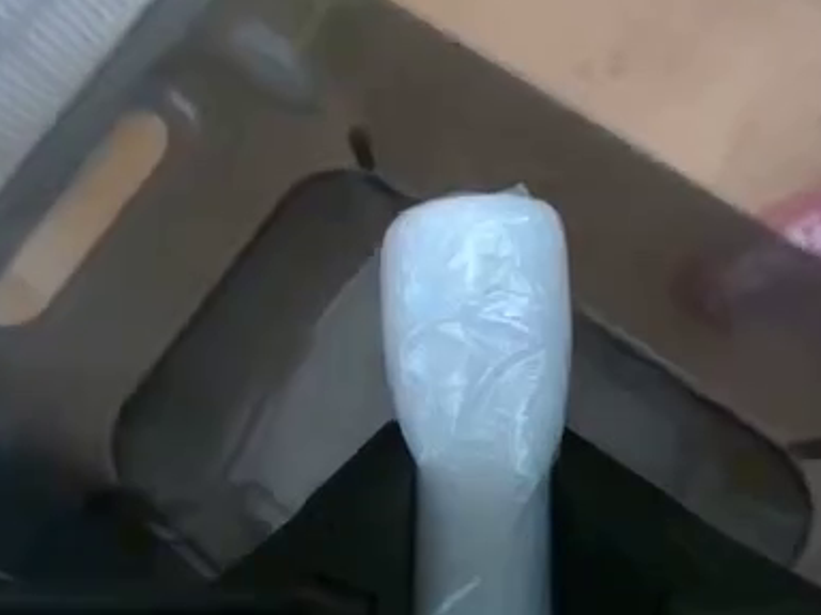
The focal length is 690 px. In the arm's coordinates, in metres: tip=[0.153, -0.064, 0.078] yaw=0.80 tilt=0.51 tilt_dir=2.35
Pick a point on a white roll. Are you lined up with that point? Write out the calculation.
White roll: pixel (473, 248)
Where the gripper would land: (461, 451)
Offset right in the image ≈ 0.000 m
Offset up in the image ≈ 0.025 m
Image right, in the arm's axes = (cos(yaw), sin(yaw)) = (cos(0.80), sin(0.80)) = (0.697, 0.717)
Image up, in the arm's axes = (-sin(yaw), cos(yaw)) = (-0.717, 0.697)
Move = offset right × image right + offset up × image up = 0.000 × (0.697, 0.717) + 0.025 × (-0.717, 0.697) = (-0.018, 0.017) m
Goal = tip + move = (0.153, -0.064) + (-0.018, 0.017) = (0.135, -0.047) m
Length of the move = √((-0.018)² + 0.017²) = 0.025 m
Lined up (within 0.02 m)? 0.025 ≥ 0.02, so no
